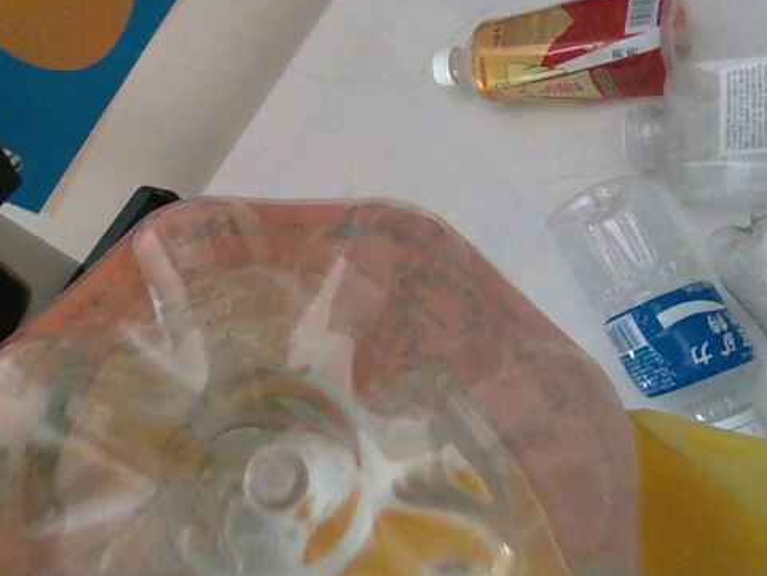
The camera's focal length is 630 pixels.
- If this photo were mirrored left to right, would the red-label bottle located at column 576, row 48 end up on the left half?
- yes
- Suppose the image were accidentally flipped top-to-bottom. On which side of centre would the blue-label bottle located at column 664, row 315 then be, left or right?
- right
